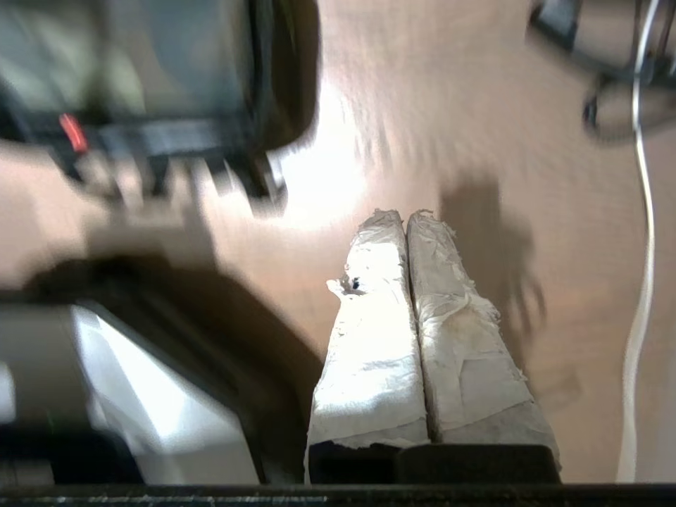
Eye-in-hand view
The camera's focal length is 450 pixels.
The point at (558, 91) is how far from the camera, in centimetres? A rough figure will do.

about 54 centimeters

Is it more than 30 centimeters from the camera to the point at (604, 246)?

yes

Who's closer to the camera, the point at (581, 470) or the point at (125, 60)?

the point at (125, 60)

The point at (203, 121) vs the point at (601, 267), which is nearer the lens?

the point at (203, 121)

